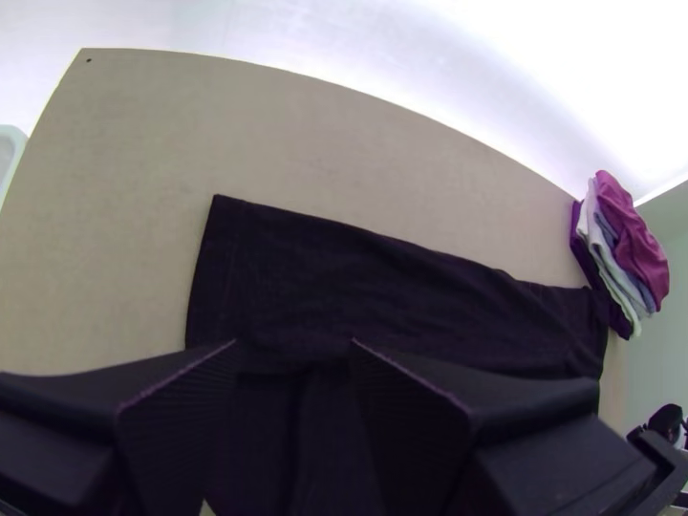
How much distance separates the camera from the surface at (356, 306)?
Depth: 289 millimetres.
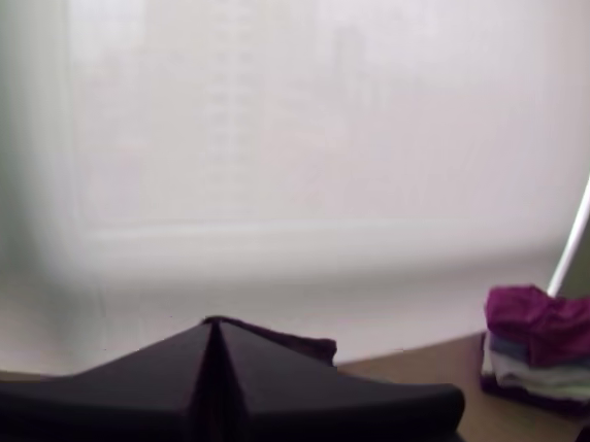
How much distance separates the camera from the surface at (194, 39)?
Depth: 363 millimetres.
